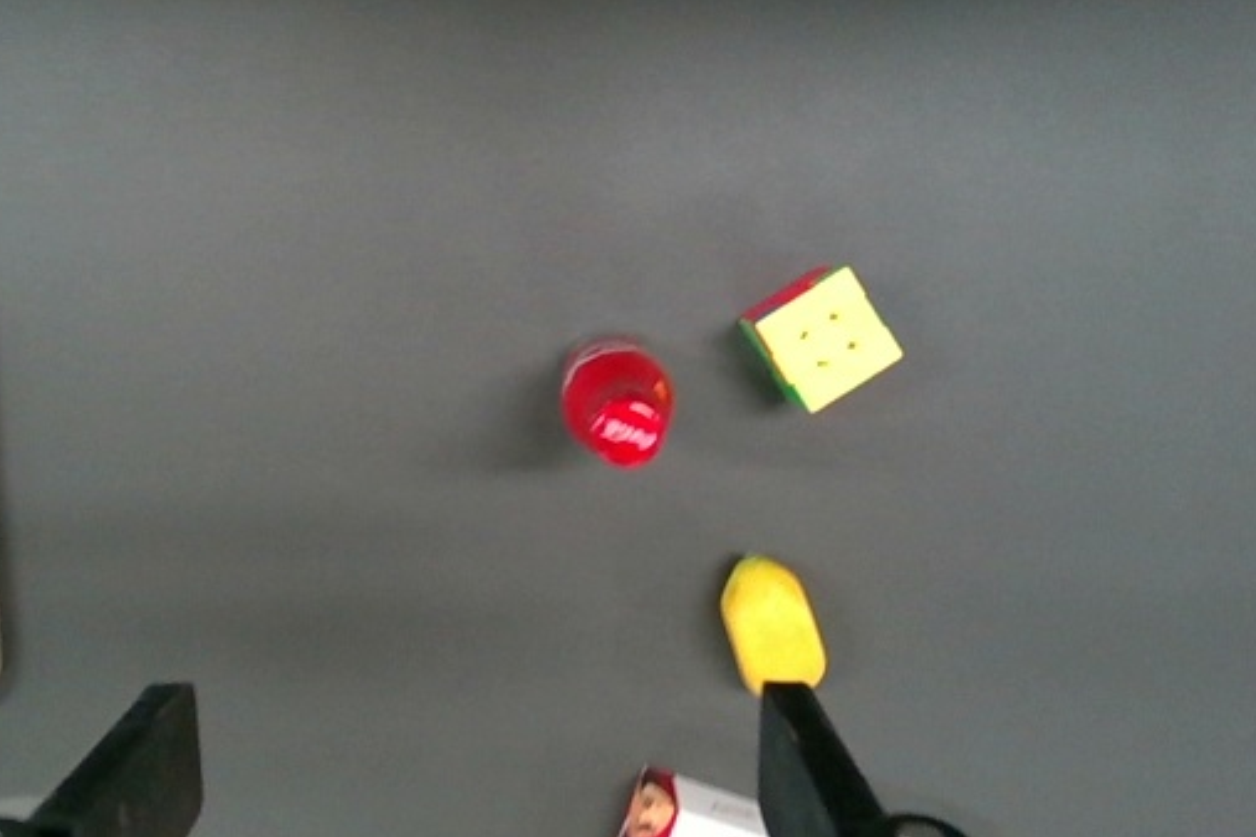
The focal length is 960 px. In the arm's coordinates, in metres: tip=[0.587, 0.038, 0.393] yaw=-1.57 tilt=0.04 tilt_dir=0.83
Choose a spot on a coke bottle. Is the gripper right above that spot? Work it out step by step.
Coke bottle: pixel (618, 407)
Spot straight below the gripper: (537, 392)
Gap right in the image ≈ 0.037 m
Gap up in the image ≈ 0.016 m
Image right, in the arm's axes = (cos(yaw), sin(yaw)) = (cos(-1.57), sin(-1.57)) = (0.001, -1.000)
Image up, in the arm's axes = (-sin(yaw), cos(yaw)) = (1.000, 0.001)
Move = gap right × image right + gap up × image up = 0.037 × (0.001, -1.000) + 0.016 × (1.000, 0.001) = (0.016, -0.037) m
Target = tip + move = (0.587, 0.038) + (0.016, -0.037) = (0.603, 0.001) m
Length of the move = √(0.016² + (-0.037)²) = 0.040 m
Lined up (within 0.02 m)? 0.040 ≥ 0.02, so no
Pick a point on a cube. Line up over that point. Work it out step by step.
Cube: pixel (821, 340)
Spot straight below the gripper: (537, 392)
Gap right in the image ≈ 0.150 m
Gap up in the image ≈ 0.032 m
Image right, in the arm's axes = (cos(yaw), sin(yaw)) = (cos(-1.57), sin(-1.57)) = (0.001, -1.000)
Image up, in the arm's axes = (-sin(yaw), cos(yaw)) = (1.000, 0.001)
Move = gap right × image right + gap up × image up = 0.150 × (0.001, -1.000) + 0.032 × (1.000, 0.001) = (0.032, -0.150) m
Target = tip + move = (0.587, 0.038) + (0.032, -0.150) = (0.619, -0.112) m
Length of the move = √(0.032² + (-0.150)²) = 0.153 m
Lined up before moving (within 0.02 m)? 0.153 ≥ 0.02, so no
